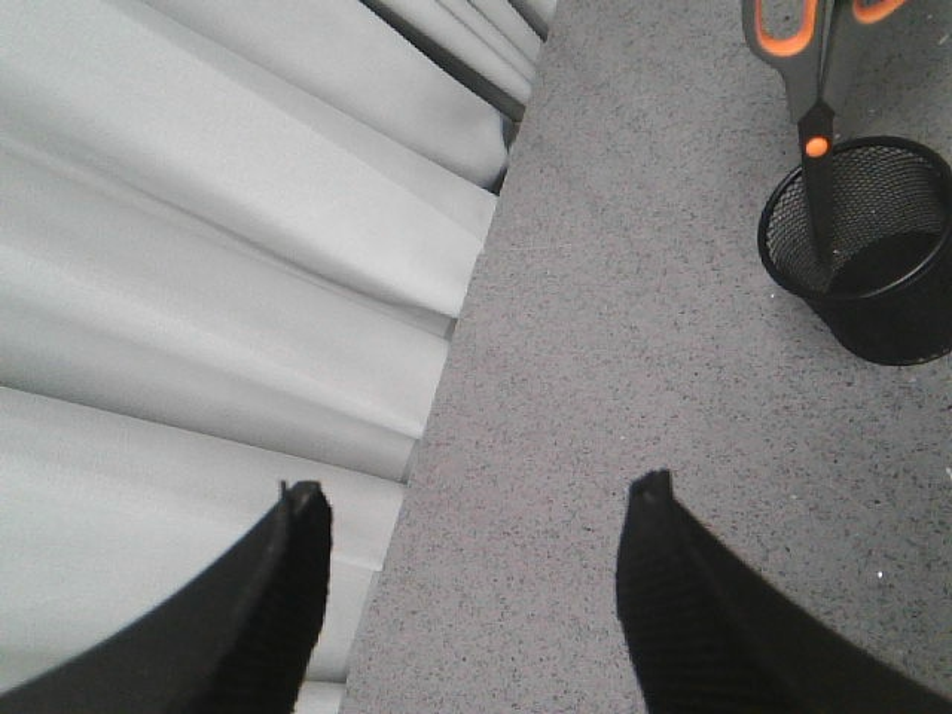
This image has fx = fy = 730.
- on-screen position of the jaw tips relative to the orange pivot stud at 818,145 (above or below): below
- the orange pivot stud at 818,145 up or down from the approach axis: up
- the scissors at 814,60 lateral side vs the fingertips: right
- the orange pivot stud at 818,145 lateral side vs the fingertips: right
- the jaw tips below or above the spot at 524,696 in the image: above
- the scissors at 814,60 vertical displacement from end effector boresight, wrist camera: up by 6.8 cm
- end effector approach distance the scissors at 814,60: 23.2 cm
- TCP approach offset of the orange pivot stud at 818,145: 24.8 cm
